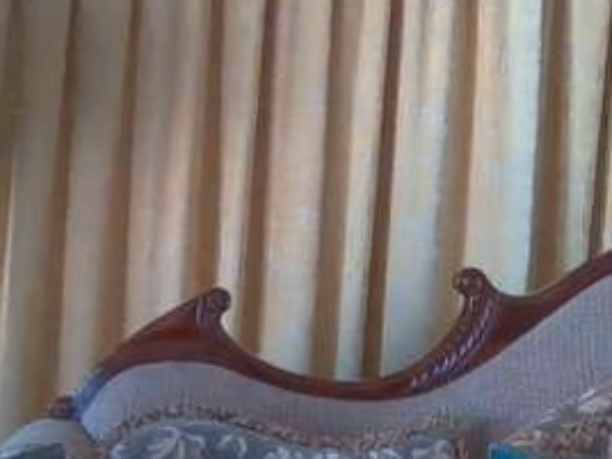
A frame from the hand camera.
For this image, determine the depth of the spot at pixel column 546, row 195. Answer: Approximately 2.57 metres.
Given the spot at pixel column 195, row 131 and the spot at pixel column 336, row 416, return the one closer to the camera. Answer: The spot at pixel column 336, row 416.
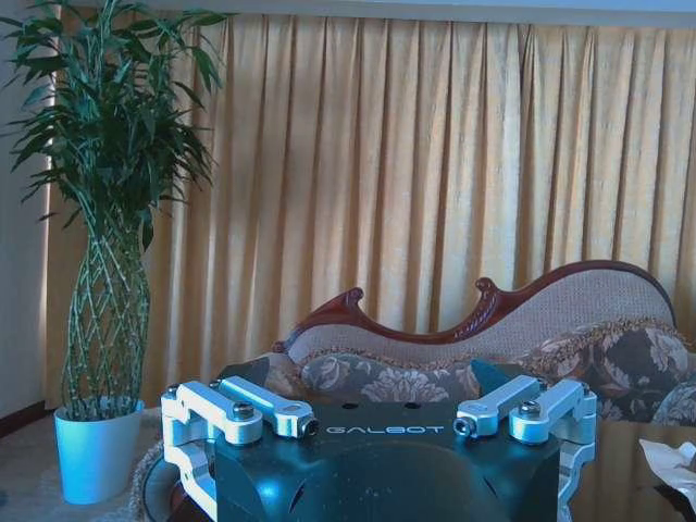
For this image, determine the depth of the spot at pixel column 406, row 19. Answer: Approximately 2.35 metres.
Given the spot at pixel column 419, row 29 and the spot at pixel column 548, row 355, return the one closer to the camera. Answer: The spot at pixel column 548, row 355.
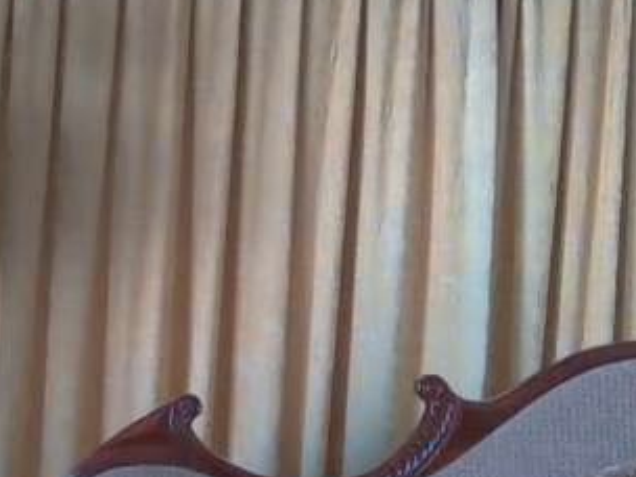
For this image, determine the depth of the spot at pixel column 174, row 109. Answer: Approximately 2.46 metres.
